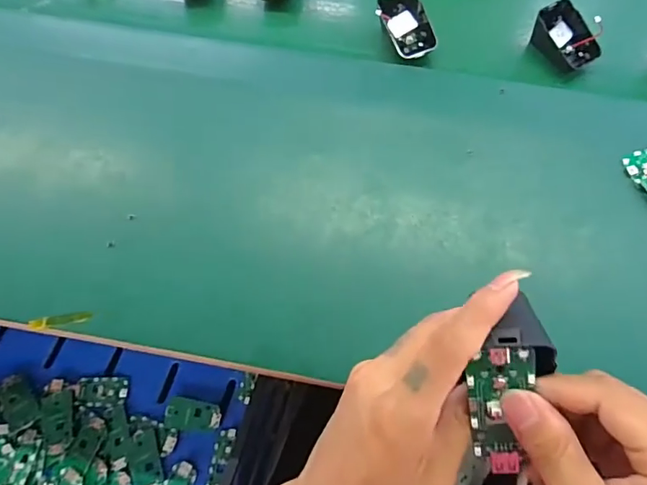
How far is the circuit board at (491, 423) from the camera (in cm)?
22.5
